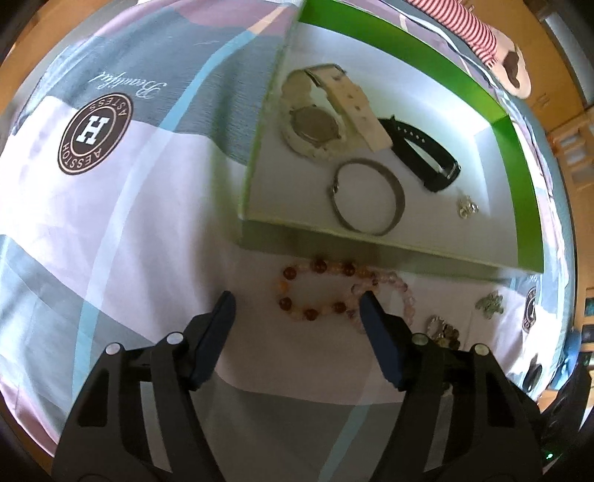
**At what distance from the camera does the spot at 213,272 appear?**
about 12.1 centimetres

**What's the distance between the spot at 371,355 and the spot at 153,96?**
about 25.4 centimetres

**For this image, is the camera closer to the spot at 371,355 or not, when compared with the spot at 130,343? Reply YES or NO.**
NO

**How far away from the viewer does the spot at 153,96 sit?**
about 12.9 centimetres

